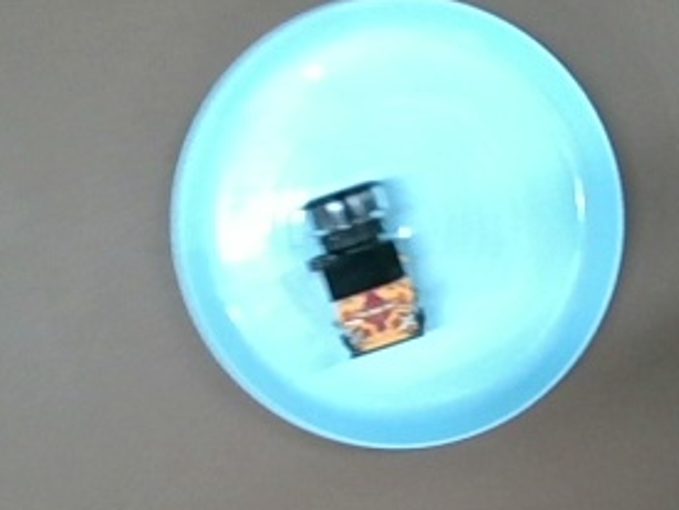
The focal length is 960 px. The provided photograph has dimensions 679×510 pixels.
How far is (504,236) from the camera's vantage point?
41.1cm

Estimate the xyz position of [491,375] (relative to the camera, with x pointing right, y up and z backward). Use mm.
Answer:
(66, -52, -412)

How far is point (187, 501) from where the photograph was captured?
43.1cm

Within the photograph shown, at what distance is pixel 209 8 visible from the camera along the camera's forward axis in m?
0.423

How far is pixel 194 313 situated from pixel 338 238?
0.240ft

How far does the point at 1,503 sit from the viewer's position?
1.434 feet

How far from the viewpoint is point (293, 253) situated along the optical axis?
417 mm

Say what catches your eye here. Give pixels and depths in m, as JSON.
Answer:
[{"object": "switch", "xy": [367, 280], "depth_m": 0.387}, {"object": "plate", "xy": [514, 196], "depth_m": 0.409}]

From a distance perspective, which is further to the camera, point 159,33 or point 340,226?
point 159,33

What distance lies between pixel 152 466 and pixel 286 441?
62mm

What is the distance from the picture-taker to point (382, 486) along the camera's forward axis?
424 mm

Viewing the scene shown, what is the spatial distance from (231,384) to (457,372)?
0.329 feet

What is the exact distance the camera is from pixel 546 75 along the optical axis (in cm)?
39.9

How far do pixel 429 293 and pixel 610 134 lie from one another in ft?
0.334

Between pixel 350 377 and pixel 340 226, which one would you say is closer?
pixel 340 226

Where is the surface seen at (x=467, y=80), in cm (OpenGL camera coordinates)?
(5.3, 7.1, -40.6)

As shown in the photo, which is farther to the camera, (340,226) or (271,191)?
(271,191)

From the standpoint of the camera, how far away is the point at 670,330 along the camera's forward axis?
0.413 metres
